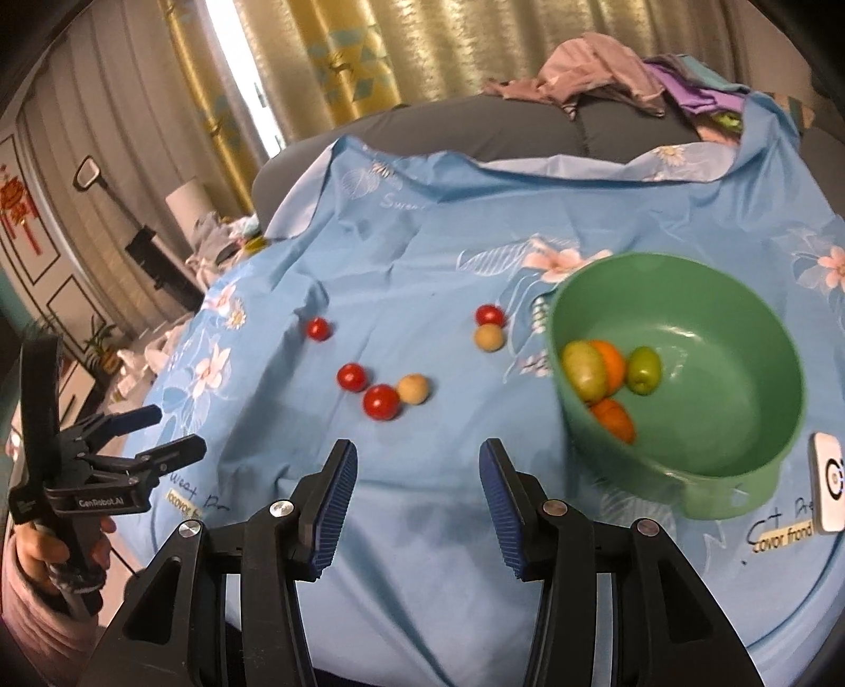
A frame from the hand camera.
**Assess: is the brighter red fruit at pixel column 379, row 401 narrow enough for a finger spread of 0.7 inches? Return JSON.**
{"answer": false}

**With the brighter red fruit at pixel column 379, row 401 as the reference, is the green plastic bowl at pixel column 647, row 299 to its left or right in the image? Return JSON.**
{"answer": "right"}

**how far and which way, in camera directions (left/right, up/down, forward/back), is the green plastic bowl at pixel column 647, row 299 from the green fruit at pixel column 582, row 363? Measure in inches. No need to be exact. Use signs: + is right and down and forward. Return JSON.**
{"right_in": 4, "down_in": -2, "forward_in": 2}

